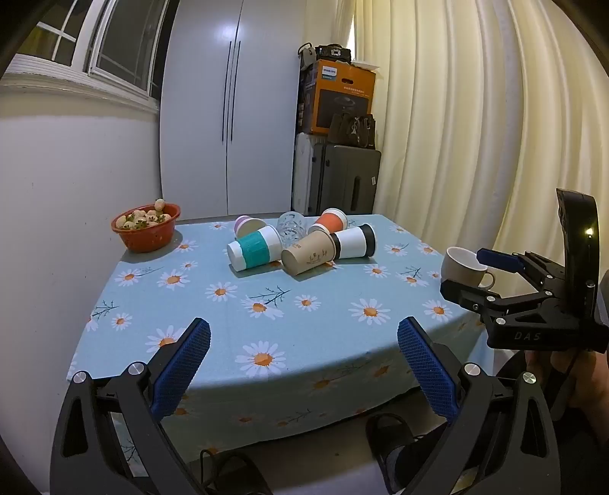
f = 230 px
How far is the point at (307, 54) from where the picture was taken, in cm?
119.9cm.

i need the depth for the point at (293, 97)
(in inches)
56.8in.

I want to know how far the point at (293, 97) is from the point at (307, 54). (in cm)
36.3cm.

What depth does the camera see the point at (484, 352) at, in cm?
38.7cm.

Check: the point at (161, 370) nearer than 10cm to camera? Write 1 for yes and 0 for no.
1

